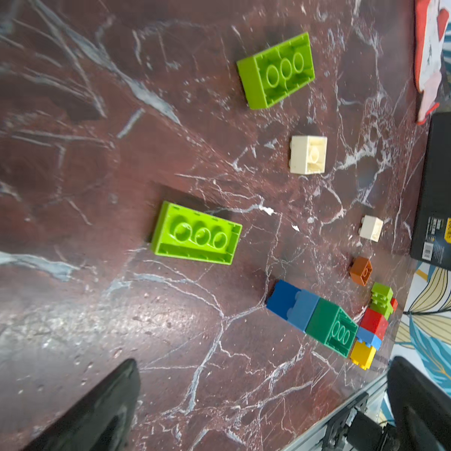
Compared with the fingertips, the small cream brick at (307, 147) sits off to the side by 41 millimeters to the right.
The lime green brick at (192, 235) is positioned to the gripper's left.
Looking down the gripper's axis, the fingertips are behind the small cream brick at (307, 147) by 174 millimeters.
From the hand's current position, the dark green lego brick at (330, 327) is to the right.
The gripper's remaining advance to be level with the lime green brick at (192, 235) is 93 millimeters.
